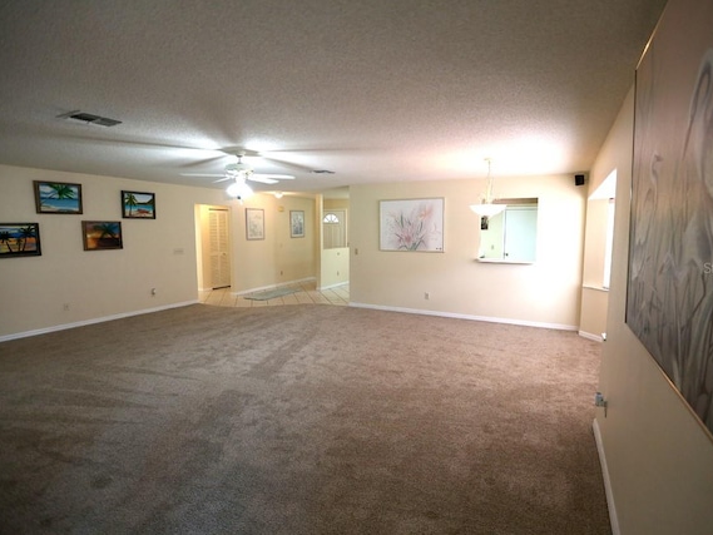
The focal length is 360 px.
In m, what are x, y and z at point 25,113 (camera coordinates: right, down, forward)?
(-2.50, -1.17, 2.82)

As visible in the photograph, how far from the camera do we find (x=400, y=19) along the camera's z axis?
152cm

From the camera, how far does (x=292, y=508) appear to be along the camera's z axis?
2071 millimetres

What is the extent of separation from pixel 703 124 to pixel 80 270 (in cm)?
732

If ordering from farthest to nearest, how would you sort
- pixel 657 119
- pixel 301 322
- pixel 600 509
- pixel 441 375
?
pixel 301 322 > pixel 441 375 > pixel 600 509 > pixel 657 119

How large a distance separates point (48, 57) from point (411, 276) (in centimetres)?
572

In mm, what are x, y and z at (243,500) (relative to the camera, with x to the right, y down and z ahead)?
(-655, 1363, 2142)

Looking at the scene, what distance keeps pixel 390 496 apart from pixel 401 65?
2455 mm

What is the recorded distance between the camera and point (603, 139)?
3.42 meters

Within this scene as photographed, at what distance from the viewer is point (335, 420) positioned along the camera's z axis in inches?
118

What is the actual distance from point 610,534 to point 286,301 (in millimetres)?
6758

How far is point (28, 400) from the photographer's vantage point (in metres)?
3.39

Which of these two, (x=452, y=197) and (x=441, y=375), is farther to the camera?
(x=452, y=197)

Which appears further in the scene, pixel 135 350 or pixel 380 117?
pixel 135 350

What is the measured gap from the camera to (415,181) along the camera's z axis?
6543 millimetres

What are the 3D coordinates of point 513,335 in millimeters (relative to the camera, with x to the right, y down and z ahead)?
(2342, 1008, 5343)

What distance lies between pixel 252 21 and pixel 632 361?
2364 millimetres

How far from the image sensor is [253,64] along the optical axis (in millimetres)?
1978

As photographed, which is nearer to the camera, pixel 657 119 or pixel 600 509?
pixel 657 119

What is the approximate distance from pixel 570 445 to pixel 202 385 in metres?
3.31

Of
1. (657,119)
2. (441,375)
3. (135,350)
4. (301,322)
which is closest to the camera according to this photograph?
(657,119)

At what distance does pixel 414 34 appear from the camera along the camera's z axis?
1.64m

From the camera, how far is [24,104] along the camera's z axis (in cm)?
262
